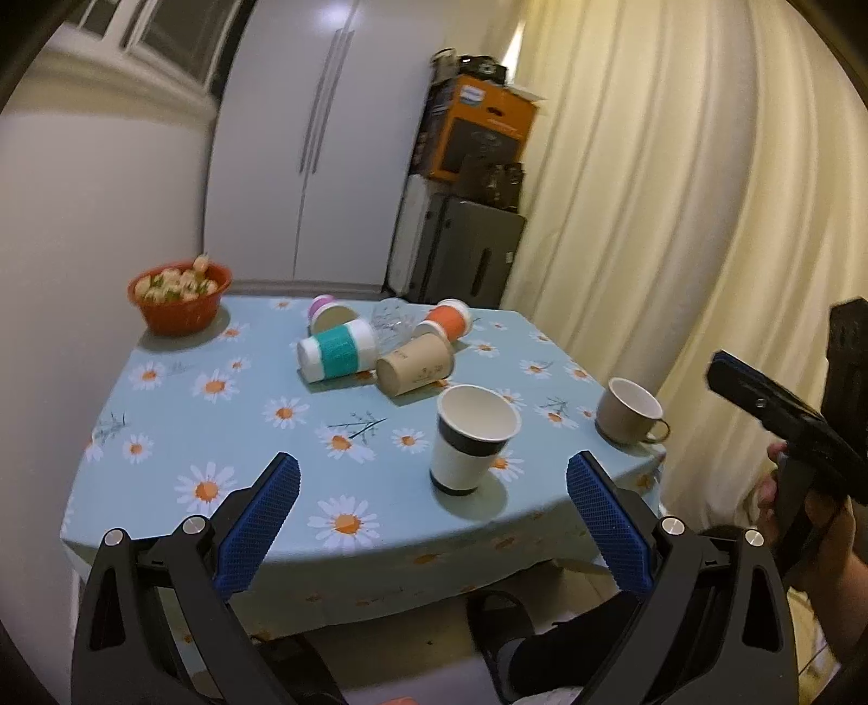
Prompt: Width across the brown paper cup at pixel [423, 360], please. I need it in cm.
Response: 5.7 centimeters

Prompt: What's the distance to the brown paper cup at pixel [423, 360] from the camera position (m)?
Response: 0.419 meters

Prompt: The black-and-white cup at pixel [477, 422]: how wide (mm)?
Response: 59 millimeters

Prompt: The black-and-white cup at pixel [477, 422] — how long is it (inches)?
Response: 4.1 inches

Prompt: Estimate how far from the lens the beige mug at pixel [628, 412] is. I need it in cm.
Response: 40.8 centimeters

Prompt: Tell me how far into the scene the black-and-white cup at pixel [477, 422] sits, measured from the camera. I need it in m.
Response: 0.306 meters

